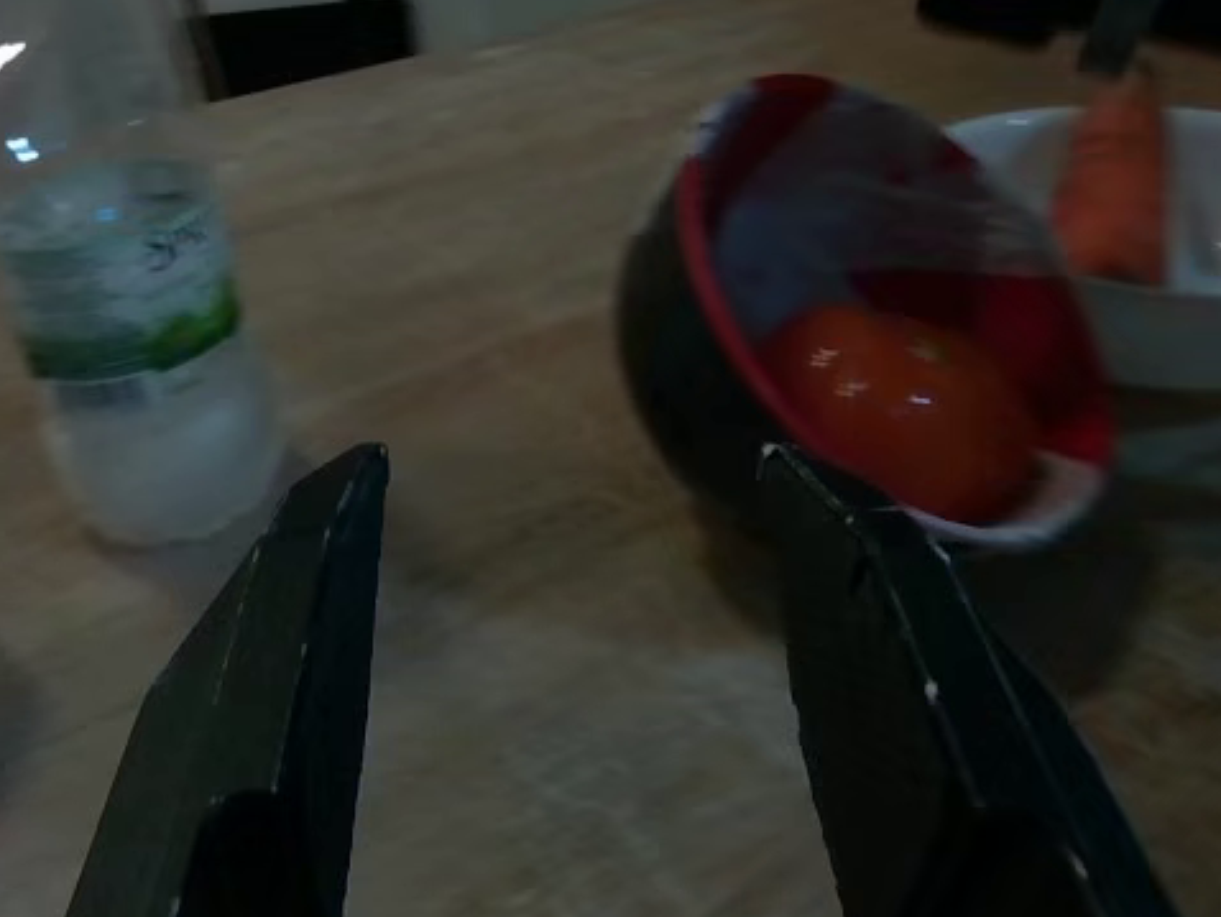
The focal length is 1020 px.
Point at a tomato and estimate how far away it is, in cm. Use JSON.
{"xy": [900, 402], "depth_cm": 23.2}
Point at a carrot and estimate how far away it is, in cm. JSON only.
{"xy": [1117, 167], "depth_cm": 32.4}
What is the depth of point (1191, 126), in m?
0.365
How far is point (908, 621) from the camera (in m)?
0.075
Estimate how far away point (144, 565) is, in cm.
27.5
